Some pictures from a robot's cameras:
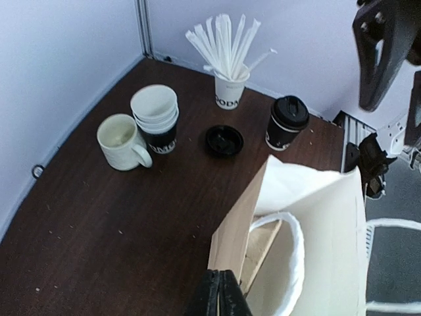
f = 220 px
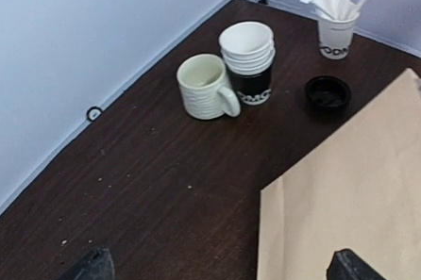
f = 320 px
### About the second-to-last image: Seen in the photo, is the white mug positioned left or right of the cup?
left

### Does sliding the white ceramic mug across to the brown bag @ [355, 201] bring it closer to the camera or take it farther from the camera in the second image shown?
closer

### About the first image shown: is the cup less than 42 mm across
no

